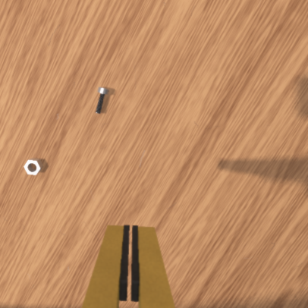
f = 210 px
Move the jaws to point at the bolt at [101, 99]: how far each way, in m? A rough figure will do. Tell me briefly. Answer: It needs 0.03 m to the left and 0.05 m up.
Checking alignment with the nut at [30, 168]: does the arm go left or right? Tell me briefly. Answer: Hmm, left.
how far till the fingertips are even with the bolt at [101, 99]
Give it in m. A rough figure will do. Tell me briefly. Answer: The bolt at [101, 99]: 0.10 m.
how far is the nut at [30, 168] in front of gripper along the direction its pointing
Give it in m. A rough figure will do. Tell me briefly. Answer: Around 0.10 m to go.
